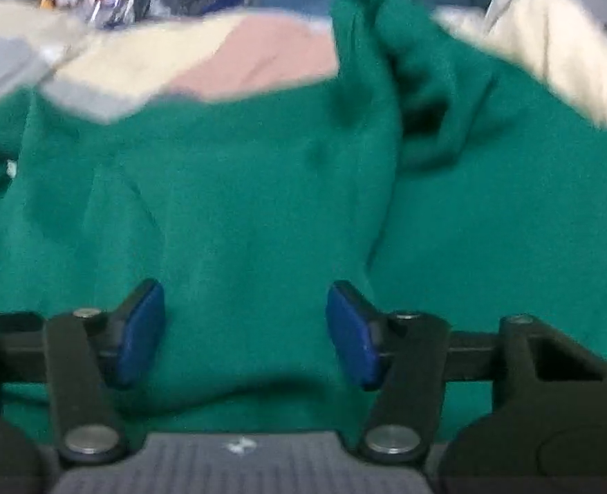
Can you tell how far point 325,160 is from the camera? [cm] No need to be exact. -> 29 centimetres
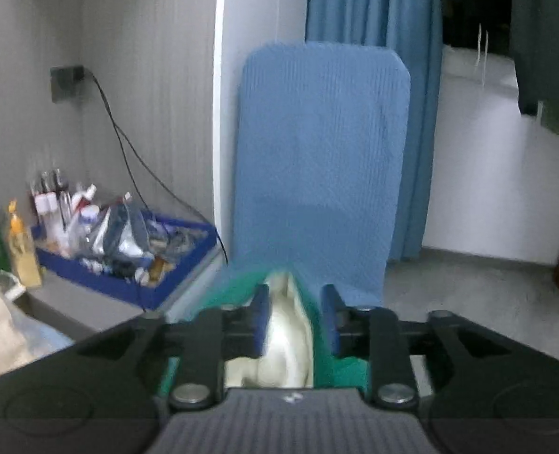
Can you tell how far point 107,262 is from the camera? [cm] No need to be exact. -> 66 centimetres
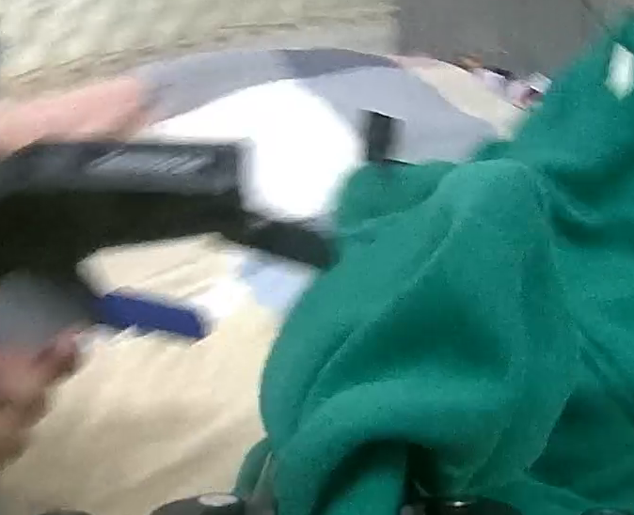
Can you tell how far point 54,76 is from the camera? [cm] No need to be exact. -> 93 centimetres
